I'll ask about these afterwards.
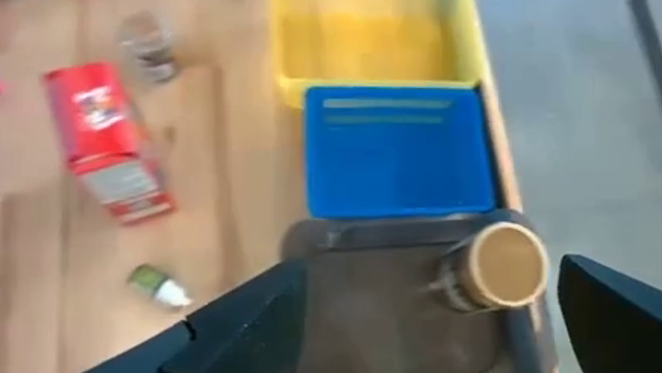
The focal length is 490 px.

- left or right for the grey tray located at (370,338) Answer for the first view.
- left
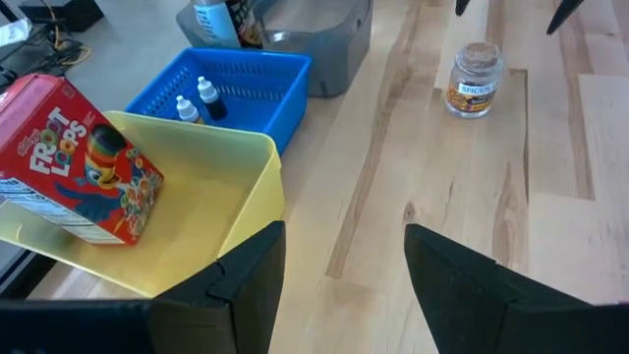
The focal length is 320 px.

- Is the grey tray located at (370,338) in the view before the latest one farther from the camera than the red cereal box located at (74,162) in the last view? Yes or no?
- yes
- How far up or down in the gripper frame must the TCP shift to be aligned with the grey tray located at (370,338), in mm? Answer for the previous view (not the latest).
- 203 mm down
